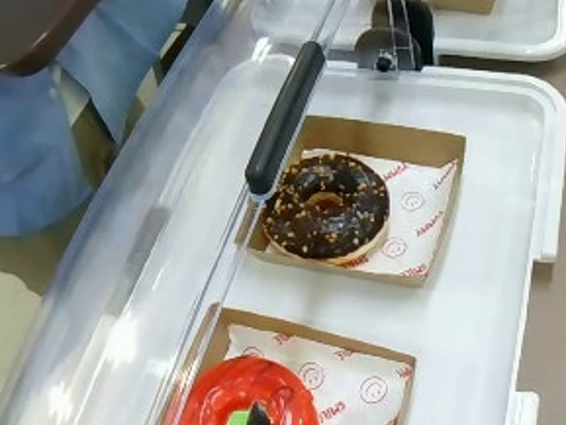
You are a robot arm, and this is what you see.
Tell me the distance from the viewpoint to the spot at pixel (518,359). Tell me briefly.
The depth is 0.433 m.
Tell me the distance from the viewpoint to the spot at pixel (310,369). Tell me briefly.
The depth is 0.452 m.
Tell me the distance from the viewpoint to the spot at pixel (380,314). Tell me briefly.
The depth is 0.473 m.
